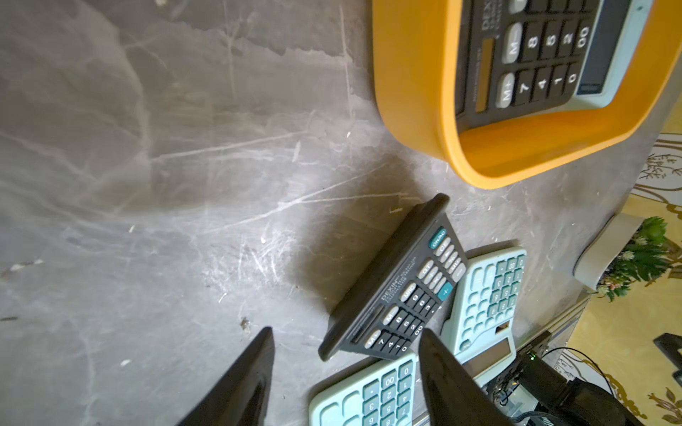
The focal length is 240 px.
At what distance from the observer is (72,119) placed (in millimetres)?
89

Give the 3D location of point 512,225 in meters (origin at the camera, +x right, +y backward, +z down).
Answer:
(0.204, -0.287, 0.021)

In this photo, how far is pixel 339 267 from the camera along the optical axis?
0.177 metres

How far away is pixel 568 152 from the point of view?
0.145 meters

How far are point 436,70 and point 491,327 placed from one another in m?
0.318

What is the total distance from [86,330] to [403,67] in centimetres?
18.7

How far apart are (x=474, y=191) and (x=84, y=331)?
28.1 cm

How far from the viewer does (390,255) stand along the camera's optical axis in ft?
0.543

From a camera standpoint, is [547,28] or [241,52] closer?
[241,52]

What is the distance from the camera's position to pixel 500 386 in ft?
1.424

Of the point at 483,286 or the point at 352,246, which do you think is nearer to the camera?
the point at 352,246

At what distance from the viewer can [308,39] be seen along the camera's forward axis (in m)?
0.117

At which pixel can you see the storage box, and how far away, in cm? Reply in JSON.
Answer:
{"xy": [413, 92], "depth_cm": 10.1}

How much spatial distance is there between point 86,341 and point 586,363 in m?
1.020

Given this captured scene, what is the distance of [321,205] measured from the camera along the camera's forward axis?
152mm

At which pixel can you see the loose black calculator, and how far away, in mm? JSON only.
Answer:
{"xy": [399, 291], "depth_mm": 181}

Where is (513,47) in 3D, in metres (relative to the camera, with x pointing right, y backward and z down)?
(0.090, -0.126, -0.079)

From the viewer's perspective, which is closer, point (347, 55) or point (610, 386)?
point (347, 55)

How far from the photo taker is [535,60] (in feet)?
0.459
